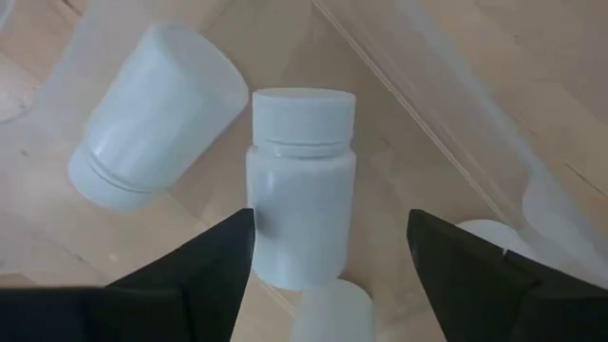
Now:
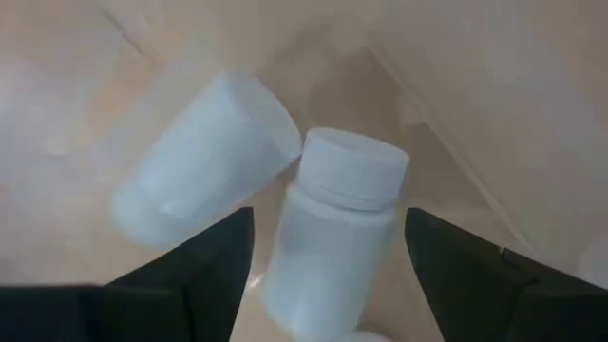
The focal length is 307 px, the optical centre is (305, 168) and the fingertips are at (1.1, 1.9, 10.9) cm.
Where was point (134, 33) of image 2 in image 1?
out of view
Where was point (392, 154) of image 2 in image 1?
[338, 97]
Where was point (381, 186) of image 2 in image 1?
[333, 128]
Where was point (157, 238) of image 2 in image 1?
[118, 201]
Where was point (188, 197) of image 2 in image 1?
[143, 155]
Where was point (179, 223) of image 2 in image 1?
[138, 183]
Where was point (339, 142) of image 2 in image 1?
[285, 96]
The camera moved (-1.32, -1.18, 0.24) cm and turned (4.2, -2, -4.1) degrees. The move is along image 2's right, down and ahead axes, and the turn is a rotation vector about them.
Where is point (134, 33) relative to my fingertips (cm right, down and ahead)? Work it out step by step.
In image 1: out of view, so can't triangulate
Depth by eye ≈ 14.0 cm
Right of the camera = (x - centre x) · depth / focal length = (134 - 305) · 14.0 / 307 = -7.8 cm
Down from the camera = (y - centre y) · depth / focal length = (33 - 168) · 14.0 / 307 = -6.2 cm
From the fingertips = (right, down, depth) - fingertips = (-7.8, -6.2, 14.0) - (1.1, 1.9, 10.9) = (-8.9, -8.1, 3.1) cm
If I closed now, would that point be between the fingertips? no
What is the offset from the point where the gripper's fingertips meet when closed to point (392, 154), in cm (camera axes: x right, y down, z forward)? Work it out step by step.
In image 1: (338, 97)
Lens distortion: small
Without the rotation = (338, 97) rotated by (-4.2, 2, 4.1) degrees = (353, 123)
Parallax in x = 353 - 392 = -39 px
Pixels from centre = 353 - 305 = 48 px
Depth = (focal length · move right - pixels from centre · move ahead) / parallax = (307 · (-1.32) - 48 · 0.24) / (-39) = (-405.24 - 11.52) / (-39) = -416.76 / (-39) = 10.7 cm
Right of the camera = (x - centre x) · depth / focal length = (392 - 305) · 10.7 / 307 = 3.0 cm
Down from the camera = (y - centre y) · depth / focal length = (154 - 168) · 10.7 / 307 = -0.5 cm
From the fingertips = (right, down, depth) - fingertips = (3.0, -0.5, 10.7) - (1.1, 1.9, 10.9) = (1.9, -2.4, -0.2) cm
If I closed now, would that point be between the fingertips? no
